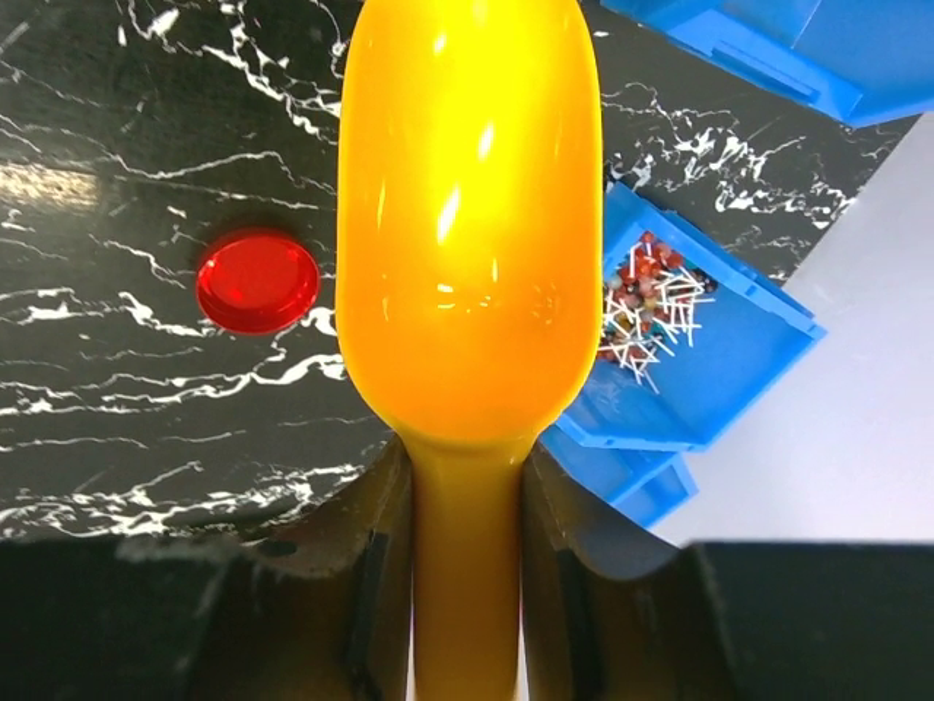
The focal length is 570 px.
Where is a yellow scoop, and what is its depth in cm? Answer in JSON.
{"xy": [469, 168], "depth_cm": 10.8}
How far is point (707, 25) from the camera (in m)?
0.225
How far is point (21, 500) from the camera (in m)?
0.348
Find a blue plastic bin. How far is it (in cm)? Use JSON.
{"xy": [854, 59], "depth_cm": 27.6}
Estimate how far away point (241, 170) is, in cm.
27.7
